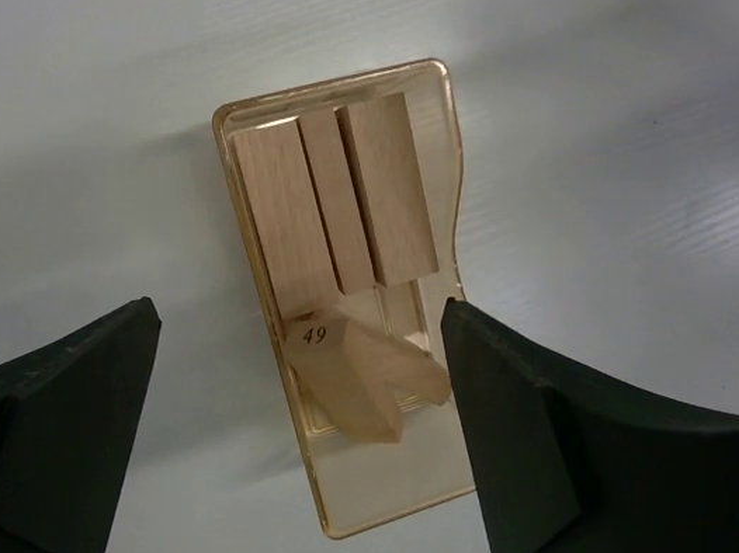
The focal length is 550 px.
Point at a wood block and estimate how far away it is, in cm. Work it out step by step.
Pixel: (270, 152)
Edges: (263, 130), (311, 310)
Apparent size = sqrt((311 - 263)^2 + (310 - 130)^2) = 186 px
Physical size: about 7.1 cm
Distance = focal length * physical size / apparent size = 550 * 7.1 / 186 = 21.0 cm
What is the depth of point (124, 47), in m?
0.217
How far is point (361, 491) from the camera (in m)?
0.266
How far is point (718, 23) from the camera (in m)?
0.268
